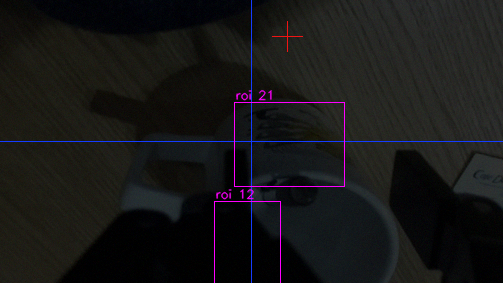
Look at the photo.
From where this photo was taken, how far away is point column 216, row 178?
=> About 22.5 cm.
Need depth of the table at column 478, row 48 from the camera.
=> Looks like 27.3 cm.
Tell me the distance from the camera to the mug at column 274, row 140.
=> 22.7 cm.
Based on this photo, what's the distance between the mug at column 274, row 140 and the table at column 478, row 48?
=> ~13.0 cm
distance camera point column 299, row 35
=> Close to 26.4 cm.
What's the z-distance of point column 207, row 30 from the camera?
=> 26.0 cm, roughly.
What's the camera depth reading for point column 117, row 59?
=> 26.6 cm.
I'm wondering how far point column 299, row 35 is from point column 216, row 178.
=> Looks like 9.2 cm.
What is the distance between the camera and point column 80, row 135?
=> It's 28.9 cm away.
